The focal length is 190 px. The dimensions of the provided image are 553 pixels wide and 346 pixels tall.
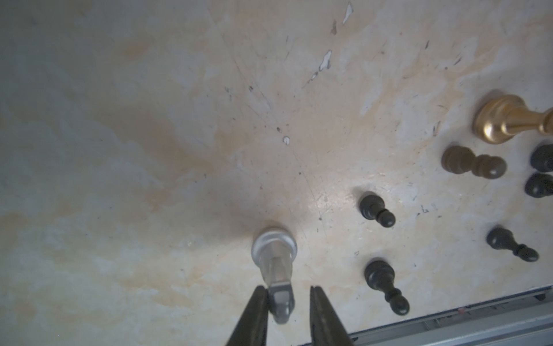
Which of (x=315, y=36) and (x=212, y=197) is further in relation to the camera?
(x=212, y=197)

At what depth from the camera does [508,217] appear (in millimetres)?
138

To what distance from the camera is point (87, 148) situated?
0.10m

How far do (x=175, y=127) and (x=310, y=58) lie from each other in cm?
7.8

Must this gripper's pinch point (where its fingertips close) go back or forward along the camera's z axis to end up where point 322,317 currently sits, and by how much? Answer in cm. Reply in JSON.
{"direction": "back", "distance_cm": 2.4}

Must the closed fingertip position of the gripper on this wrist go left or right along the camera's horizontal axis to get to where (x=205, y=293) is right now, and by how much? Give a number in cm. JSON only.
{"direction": "left", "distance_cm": 5.4}

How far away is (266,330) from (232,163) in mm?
80

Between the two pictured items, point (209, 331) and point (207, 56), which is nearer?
point (207, 56)

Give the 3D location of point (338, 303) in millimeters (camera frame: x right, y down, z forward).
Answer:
(44, 88, 149)

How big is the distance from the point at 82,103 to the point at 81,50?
0.02 m

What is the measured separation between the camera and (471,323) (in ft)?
0.56

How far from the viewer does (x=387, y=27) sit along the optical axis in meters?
0.10

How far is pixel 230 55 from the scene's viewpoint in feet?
0.31

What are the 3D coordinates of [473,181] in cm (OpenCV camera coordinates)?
(12.6, 0.0, 12.7)

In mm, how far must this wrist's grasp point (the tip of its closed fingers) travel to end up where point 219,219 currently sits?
54

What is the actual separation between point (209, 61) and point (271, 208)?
82 mm

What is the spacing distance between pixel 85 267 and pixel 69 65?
110mm

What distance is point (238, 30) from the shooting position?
0.09 meters

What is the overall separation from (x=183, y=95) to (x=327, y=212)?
0.340 feet

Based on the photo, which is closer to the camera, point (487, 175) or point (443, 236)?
point (487, 175)

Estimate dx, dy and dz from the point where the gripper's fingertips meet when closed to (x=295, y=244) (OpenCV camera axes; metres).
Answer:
(0.009, -0.011, 0.031)

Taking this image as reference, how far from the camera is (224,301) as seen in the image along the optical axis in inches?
5.49

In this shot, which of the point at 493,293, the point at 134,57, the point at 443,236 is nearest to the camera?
the point at 134,57

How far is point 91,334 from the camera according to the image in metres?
0.14

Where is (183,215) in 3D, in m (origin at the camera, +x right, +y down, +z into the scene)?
(-0.060, 0.020, 0.118)

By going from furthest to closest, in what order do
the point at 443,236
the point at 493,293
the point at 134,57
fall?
1. the point at 493,293
2. the point at 443,236
3. the point at 134,57

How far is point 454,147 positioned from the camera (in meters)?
0.12
